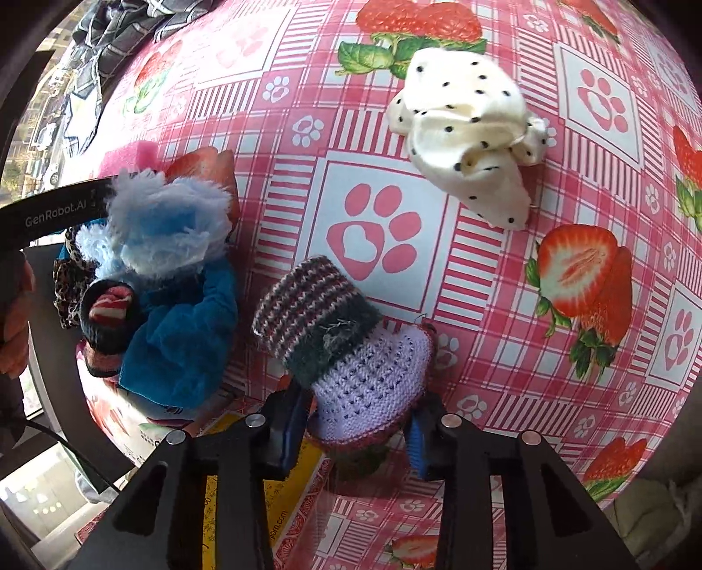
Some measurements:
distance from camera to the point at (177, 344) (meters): 0.11
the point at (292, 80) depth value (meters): 0.12
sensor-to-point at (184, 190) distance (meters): 0.10
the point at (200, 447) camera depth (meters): 0.07
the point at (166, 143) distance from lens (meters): 0.14
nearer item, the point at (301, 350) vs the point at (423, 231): point at (301, 350)
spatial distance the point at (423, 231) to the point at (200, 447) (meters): 0.13
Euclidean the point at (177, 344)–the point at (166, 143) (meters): 0.16
